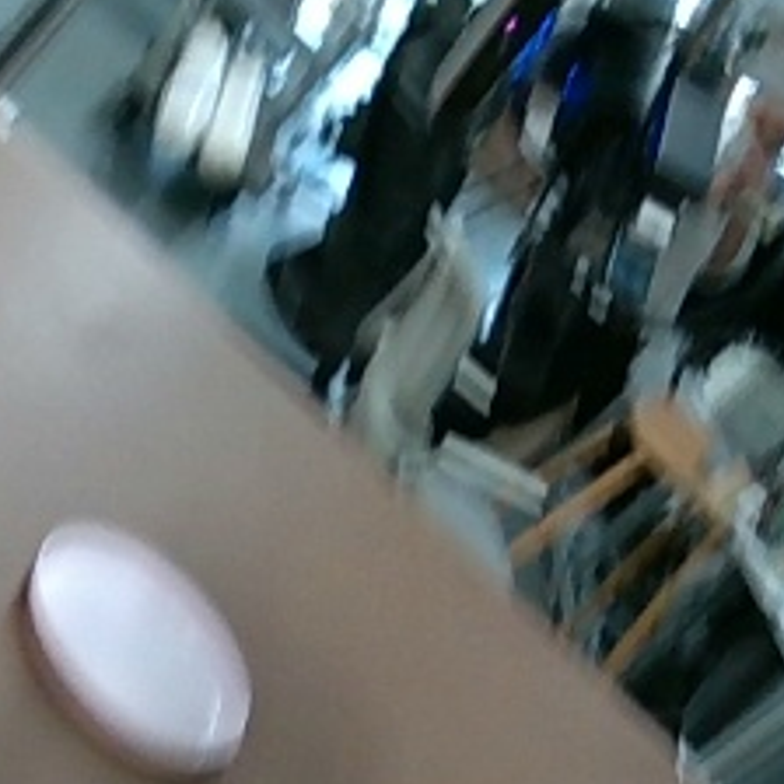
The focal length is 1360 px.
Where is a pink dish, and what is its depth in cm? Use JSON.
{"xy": [134, 652], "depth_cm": 92.9}
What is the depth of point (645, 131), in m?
0.687
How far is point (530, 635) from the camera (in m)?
1.629
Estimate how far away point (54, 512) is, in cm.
101.6
